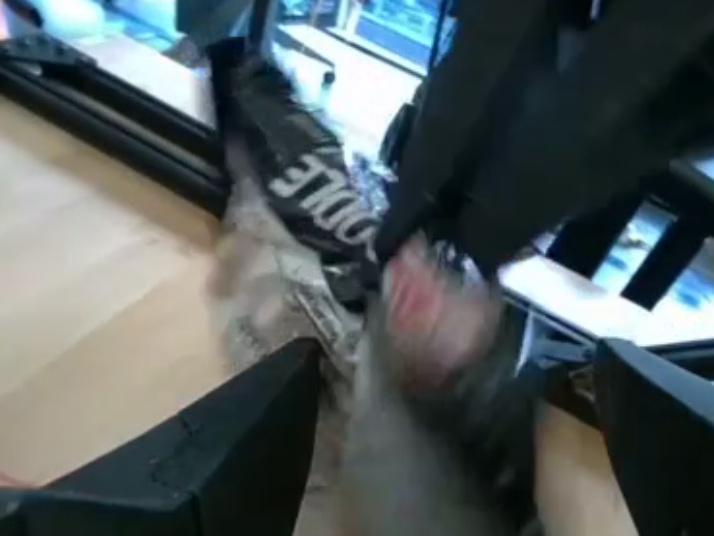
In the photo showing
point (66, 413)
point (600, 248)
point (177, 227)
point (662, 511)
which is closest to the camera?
point (662, 511)

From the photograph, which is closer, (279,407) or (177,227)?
(279,407)

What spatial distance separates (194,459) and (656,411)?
59 mm

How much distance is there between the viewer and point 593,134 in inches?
3.85

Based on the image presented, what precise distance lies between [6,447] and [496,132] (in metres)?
0.290

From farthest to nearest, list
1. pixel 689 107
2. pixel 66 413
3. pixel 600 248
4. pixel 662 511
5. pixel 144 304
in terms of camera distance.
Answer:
pixel 600 248, pixel 144 304, pixel 66 413, pixel 689 107, pixel 662 511

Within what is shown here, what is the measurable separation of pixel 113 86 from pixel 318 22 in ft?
6.617

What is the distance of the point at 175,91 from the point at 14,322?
11.72 inches

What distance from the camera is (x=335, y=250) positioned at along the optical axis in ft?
0.452

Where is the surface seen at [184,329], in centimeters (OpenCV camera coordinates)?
(-10.4, 3.8, 39.1)

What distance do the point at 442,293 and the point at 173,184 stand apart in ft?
1.382

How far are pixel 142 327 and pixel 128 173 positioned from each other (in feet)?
0.540

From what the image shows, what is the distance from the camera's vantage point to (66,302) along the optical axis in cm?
37.9

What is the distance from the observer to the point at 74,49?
56.6cm

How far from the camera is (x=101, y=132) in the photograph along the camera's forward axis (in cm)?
50.0

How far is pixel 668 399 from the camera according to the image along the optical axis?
0.260 ft

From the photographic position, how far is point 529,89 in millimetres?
108

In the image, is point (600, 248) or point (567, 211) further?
point (600, 248)

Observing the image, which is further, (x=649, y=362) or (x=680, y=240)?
(x=680, y=240)

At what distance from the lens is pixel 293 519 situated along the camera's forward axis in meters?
0.091

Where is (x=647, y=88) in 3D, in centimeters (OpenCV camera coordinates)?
(4.6, -2.8, 9.5)

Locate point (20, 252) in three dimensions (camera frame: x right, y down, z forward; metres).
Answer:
(-0.206, -0.010, 0.396)

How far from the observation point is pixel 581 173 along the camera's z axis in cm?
9.8
